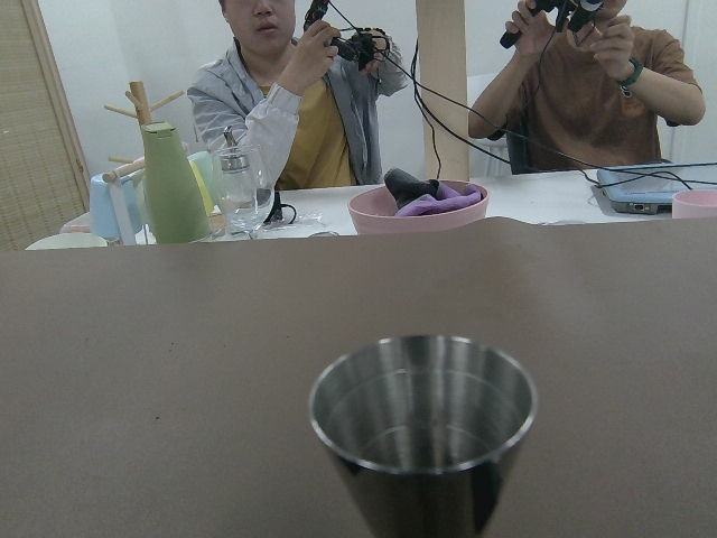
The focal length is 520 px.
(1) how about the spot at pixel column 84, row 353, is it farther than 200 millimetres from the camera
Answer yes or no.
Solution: yes
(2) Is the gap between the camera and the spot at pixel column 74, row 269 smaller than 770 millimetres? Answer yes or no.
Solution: yes
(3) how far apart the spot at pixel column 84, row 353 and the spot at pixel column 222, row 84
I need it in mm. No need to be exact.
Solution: The real-world distance between the spot at pixel column 84, row 353 and the spot at pixel column 222, row 84 is approximately 1034 millimetres.
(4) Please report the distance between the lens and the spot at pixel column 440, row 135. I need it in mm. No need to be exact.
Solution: From the viewpoint of this photo, the spot at pixel column 440, row 135 is 1095 millimetres away.
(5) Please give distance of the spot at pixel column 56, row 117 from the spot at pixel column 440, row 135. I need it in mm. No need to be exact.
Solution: As the crow flies, the spot at pixel column 56, row 117 to the spot at pixel column 440, row 135 is 1421 millimetres.
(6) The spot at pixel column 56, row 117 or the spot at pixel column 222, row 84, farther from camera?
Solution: Between the spot at pixel column 56, row 117 and the spot at pixel column 222, row 84, the greater distance from the camera belongs to the spot at pixel column 56, row 117.
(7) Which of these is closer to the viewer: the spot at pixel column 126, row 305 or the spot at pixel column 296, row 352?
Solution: From the camera's viewpoint, the closer of the spot at pixel column 126, row 305 and the spot at pixel column 296, row 352 is the spot at pixel column 296, row 352.
